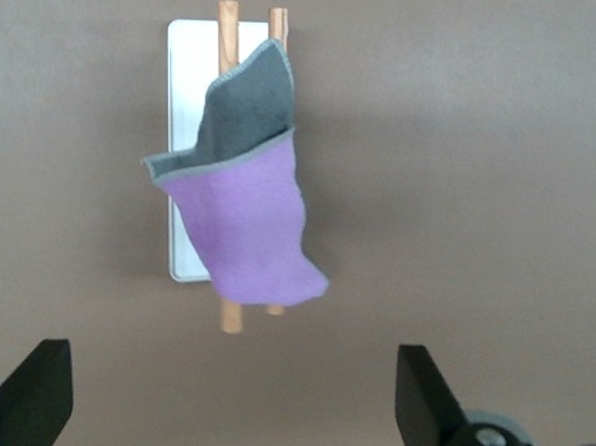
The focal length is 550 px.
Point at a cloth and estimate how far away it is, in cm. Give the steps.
Position in the image: (233, 188)
Edges: (212, 84), (249, 302)
Apparent size = sqrt((249 - 212)^2 + (302 - 84)^2) = 221 px
True size ≈ 16.1 cm
Distance = focal length * true size / apparent size = 550 * 16.1 / 221 = 40.1 cm
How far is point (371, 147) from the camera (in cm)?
55.5
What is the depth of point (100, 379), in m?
0.526
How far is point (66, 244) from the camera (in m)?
0.504
